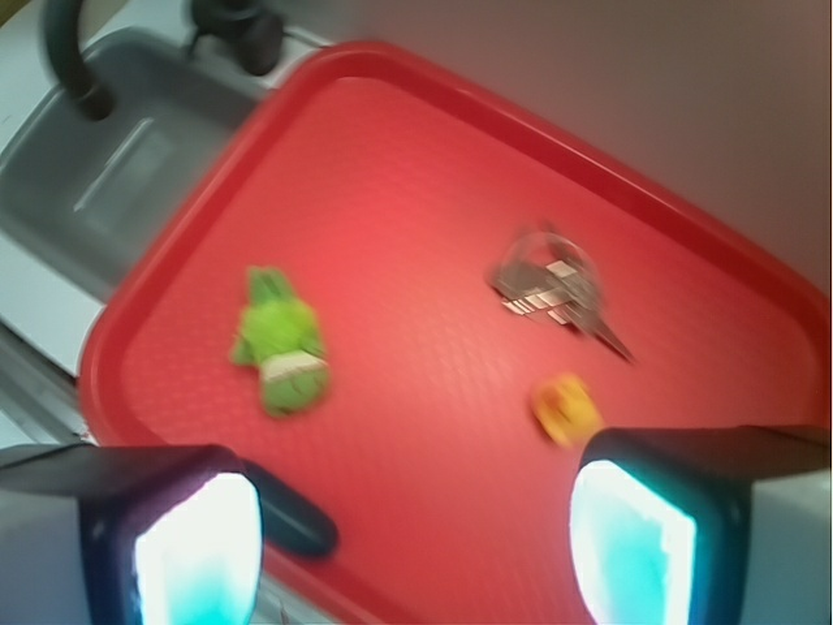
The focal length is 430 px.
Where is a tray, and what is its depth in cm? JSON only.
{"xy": [404, 339], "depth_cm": 25.0}
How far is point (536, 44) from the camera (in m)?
0.239
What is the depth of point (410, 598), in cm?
22.0
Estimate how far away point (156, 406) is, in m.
0.239
